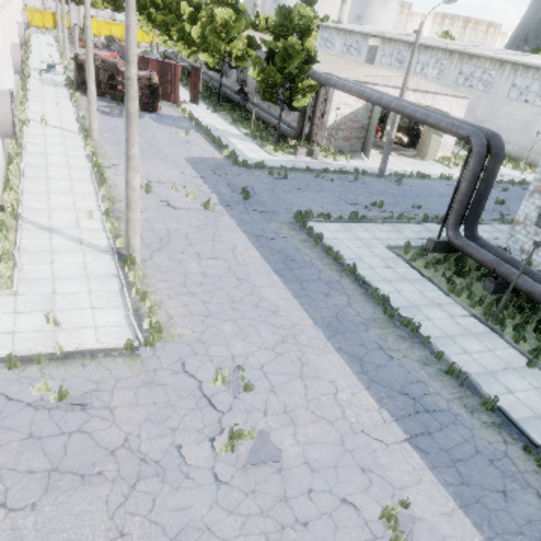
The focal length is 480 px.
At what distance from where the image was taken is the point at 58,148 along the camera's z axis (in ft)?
92.9

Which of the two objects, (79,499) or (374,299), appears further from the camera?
(374,299)

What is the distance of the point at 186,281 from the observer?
16707mm

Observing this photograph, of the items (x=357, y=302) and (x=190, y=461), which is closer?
(x=190, y=461)

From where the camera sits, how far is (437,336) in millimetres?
15859

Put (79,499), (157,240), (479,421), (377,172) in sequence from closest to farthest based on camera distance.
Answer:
(79,499), (479,421), (157,240), (377,172)

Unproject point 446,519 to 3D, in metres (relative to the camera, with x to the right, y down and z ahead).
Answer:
(3.62, 5.09, 9.13)

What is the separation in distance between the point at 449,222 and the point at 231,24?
31.7m

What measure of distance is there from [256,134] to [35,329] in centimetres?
2857

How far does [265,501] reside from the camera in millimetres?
8930

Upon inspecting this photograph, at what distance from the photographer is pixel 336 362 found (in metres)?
13.6

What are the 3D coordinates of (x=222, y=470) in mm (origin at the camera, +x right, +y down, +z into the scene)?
(-999, 4138, 9424)

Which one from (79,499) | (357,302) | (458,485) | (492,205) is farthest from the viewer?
(492,205)

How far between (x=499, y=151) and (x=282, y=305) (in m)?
11.9

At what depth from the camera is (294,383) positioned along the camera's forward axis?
12.5 m

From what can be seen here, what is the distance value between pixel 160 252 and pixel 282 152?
20.0 m

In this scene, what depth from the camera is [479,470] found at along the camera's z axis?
10.5 meters

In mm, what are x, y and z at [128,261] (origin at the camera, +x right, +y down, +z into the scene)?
(-4788, -204, 16699)

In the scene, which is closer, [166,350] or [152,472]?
[152,472]

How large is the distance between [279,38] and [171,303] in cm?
2445

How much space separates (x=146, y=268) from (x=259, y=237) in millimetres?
5872

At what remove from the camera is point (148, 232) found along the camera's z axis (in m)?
19.9

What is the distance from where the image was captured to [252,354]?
43.8 ft
